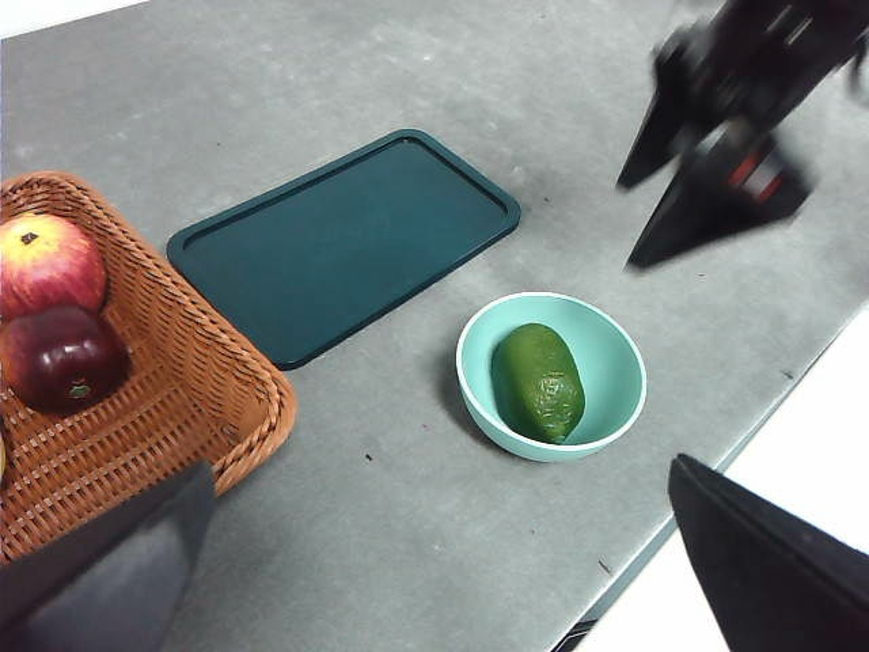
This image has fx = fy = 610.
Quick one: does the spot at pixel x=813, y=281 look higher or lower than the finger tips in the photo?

Higher.

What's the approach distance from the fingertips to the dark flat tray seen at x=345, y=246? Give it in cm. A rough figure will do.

39 cm.

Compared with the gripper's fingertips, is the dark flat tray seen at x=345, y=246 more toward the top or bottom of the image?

Top.

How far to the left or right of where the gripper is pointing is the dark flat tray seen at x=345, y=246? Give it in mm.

82 mm to the left.

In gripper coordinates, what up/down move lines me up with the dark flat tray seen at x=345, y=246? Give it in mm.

44 mm down.

